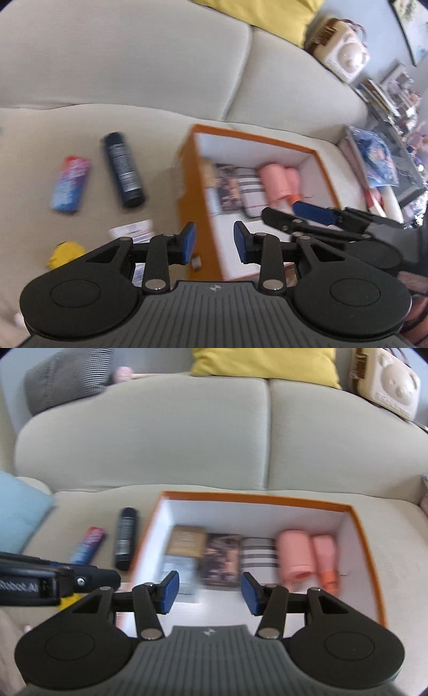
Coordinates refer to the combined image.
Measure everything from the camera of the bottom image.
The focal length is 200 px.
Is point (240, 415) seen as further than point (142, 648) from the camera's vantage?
Yes

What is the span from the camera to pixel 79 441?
39.7cm

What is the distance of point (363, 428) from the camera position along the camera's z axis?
33.1 cm

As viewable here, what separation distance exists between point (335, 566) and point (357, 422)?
350 mm

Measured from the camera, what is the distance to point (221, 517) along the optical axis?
0.894 ft

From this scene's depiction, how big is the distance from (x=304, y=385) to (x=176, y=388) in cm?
28.4

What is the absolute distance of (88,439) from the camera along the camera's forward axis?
0.392 m

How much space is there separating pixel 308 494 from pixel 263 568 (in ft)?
0.788

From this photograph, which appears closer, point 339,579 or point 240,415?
point 339,579

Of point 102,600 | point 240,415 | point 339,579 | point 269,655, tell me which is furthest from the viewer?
point 240,415

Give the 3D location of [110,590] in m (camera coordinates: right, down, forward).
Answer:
(-0.050, 0.028, 0.081)

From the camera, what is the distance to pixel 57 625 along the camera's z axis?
4.9 cm

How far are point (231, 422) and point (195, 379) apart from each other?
130 millimetres

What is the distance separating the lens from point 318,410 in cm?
33.5

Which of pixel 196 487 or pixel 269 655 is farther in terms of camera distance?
pixel 196 487

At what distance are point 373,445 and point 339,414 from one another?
12.0 centimetres

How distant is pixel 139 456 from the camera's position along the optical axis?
407 mm

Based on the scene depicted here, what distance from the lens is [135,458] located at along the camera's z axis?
40.9cm

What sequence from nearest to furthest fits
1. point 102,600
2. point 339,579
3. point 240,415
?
point 102,600 → point 339,579 → point 240,415

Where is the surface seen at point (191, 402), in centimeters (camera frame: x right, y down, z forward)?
(-5.2, -26.9, 35.0)

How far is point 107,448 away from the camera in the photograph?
1.312ft

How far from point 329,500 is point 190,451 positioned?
1.064 ft

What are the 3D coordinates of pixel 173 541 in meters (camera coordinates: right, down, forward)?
(-0.060, 0.014, 0.274)
